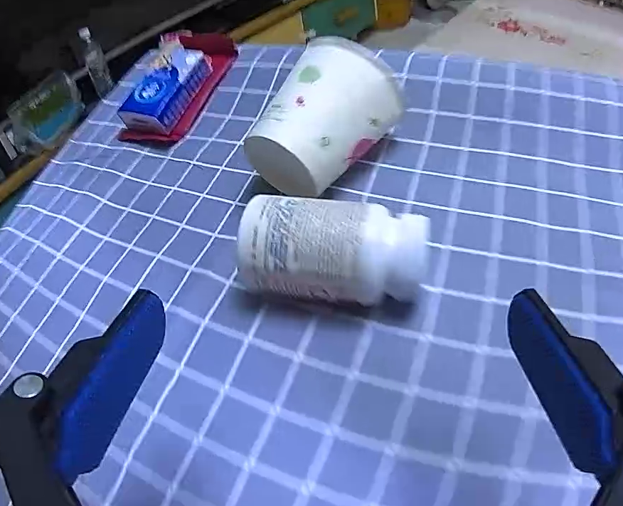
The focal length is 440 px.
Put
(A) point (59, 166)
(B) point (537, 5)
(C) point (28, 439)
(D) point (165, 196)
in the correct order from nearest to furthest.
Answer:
(C) point (28, 439), (D) point (165, 196), (A) point (59, 166), (B) point (537, 5)

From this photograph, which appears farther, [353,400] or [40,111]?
[40,111]

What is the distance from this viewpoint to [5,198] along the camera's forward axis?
100.8cm

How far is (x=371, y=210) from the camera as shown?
19.9 cm

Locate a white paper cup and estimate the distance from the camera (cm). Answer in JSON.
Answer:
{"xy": [321, 127], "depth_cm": 24.2}

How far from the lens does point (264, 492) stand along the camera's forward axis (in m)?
0.165

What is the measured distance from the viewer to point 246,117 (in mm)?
334

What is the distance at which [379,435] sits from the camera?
0.173 m

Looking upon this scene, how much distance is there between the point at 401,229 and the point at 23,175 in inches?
46.85

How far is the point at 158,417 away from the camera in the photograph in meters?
0.192

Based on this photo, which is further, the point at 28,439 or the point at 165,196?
the point at 165,196

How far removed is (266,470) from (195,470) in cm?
3.2

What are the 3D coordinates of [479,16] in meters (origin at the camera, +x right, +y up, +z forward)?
(0.746, 1.024, 1.622)

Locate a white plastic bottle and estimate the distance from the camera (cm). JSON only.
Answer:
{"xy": [329, 254], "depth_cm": 19.3}

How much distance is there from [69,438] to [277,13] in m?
1.618

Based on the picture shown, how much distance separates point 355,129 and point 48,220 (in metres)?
0.243

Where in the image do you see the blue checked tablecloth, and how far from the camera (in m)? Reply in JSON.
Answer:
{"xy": [552, 244], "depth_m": 0.214}

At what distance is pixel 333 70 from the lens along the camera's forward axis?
0.248 meters

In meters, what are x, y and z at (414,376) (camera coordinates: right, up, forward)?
(0.045, -0.056, 0.187)

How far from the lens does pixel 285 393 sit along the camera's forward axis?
0.632 ft
